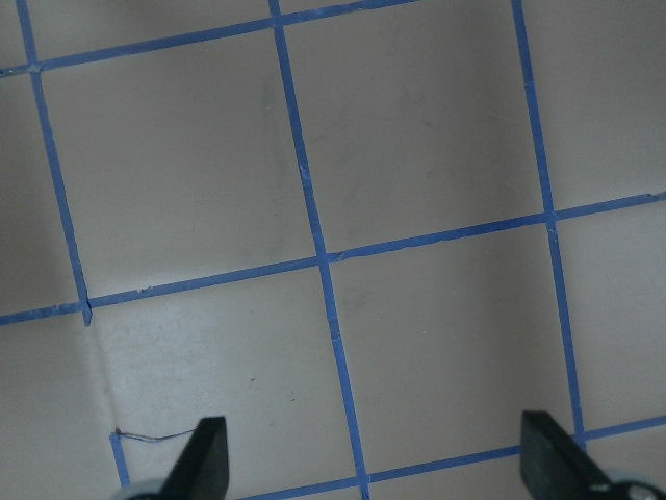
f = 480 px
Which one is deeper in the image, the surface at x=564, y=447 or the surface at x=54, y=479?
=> the surface at x=54, y=479
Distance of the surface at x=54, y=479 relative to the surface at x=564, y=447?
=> 55.9 cm
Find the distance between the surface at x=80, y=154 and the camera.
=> 47.7 cm
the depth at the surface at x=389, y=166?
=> 48.7 cm
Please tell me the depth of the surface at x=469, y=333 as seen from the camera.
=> 50.5 cm
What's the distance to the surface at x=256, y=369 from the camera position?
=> 50.1 cm
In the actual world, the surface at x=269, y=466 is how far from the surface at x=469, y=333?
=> 25.4 cm
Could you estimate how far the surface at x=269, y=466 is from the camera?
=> 51.0 cm
